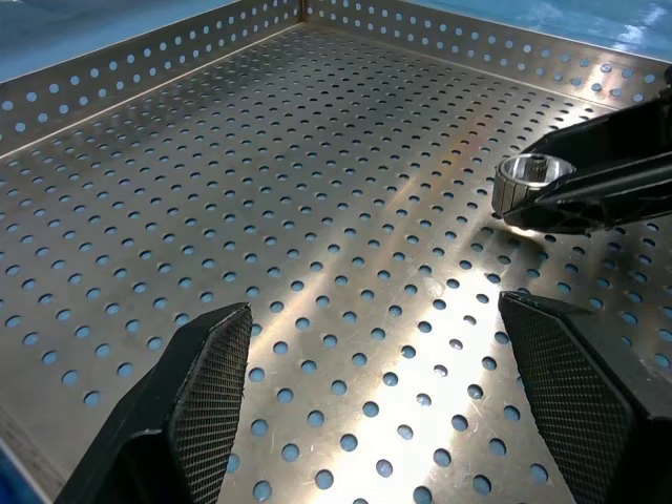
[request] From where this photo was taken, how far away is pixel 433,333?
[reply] Approximately 18.9 centimetres.
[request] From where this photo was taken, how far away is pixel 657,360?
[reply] Approximately 18.2 centimetres.
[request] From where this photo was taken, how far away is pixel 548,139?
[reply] Approximately 21.2 centimetres.
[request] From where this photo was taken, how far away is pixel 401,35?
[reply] Approximately 39.7 centimetres.
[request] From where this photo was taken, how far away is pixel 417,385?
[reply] Approximately 17.1 centimetres.
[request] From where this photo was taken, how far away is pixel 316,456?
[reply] Approximately 15.2 centimetres.
